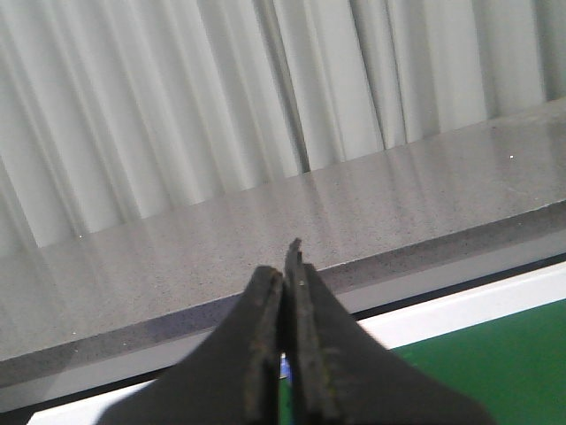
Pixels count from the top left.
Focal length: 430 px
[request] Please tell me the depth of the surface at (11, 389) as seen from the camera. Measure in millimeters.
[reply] 637 millimeters
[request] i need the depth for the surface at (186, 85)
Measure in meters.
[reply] 1.170 meters
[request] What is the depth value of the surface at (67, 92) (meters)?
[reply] 1.153 meters
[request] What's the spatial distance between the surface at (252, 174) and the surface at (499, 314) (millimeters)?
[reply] 785 millimeters
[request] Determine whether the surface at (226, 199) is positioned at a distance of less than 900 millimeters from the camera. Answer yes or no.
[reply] no
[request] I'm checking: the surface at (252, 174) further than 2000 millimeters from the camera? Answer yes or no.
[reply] no
